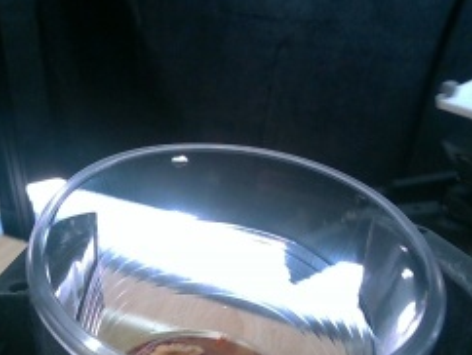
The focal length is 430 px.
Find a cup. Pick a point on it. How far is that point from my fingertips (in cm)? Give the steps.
Where the fingertips would meet: at (229, 258), depth: about 11.4 cm
Cup: at (236, 293), depth: about 14.6 cm
Ahead = object depth - fingertip depth = 14.6 - 11.4 = 3.2 cm
Right of the fingertips: about 0.6 cm
Down from the fingertips: about 1.4 cm
Total distance = sqrt(ahead^2 + right^2 + down^2) = sqrt(3.2^2 + 0.6^2 + 1.4^2) = 3.5 cm
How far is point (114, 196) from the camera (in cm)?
12.0
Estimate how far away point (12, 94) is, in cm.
129.7
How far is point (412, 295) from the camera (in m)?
0.08
